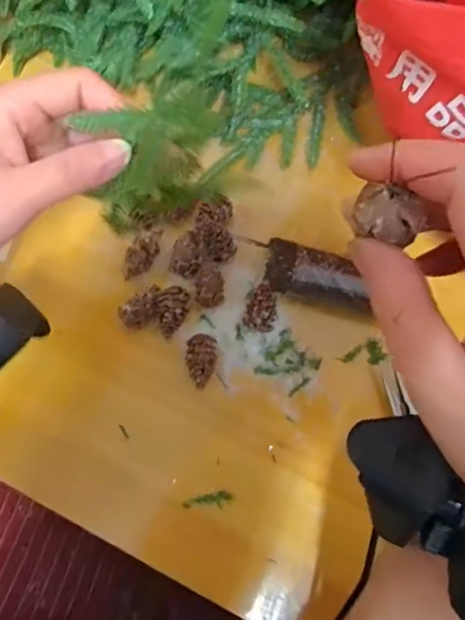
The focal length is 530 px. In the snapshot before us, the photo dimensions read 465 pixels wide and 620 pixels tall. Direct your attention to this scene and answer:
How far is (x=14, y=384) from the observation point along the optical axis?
37.9cm

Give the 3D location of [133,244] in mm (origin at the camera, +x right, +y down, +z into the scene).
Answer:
(-73, -49, 385)

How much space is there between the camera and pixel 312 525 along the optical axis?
0.364m

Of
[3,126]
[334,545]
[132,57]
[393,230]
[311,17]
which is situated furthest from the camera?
[311,17]

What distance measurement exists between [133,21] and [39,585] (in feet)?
1.426

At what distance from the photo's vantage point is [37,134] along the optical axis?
23.1 cm

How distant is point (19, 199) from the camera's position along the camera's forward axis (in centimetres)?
21.8

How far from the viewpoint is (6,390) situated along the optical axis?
0.378 m

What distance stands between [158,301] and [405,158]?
248mm

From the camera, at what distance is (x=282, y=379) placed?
0.382 meters

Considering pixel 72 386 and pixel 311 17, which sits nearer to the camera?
pixel 72 386

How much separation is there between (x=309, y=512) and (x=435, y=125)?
0.254 metres

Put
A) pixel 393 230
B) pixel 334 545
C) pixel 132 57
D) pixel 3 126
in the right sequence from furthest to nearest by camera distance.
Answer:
pixel 132 57
pixel 334 545
pixel 3 126
pixel 393 230

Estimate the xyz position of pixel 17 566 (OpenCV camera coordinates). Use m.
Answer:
(-0.161, 0.191, 0.398)

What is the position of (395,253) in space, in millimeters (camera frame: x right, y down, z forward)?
(49, -17, 162)

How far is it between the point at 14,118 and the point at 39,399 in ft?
0.738

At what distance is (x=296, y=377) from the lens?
1.257 feet

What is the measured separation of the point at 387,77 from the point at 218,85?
0.188m

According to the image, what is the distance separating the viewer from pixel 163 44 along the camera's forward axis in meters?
0.408

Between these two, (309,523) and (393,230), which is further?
(309,523)

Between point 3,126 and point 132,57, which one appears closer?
point 3,126

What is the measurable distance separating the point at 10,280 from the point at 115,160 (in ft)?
0.671

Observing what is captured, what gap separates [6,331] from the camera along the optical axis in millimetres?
269
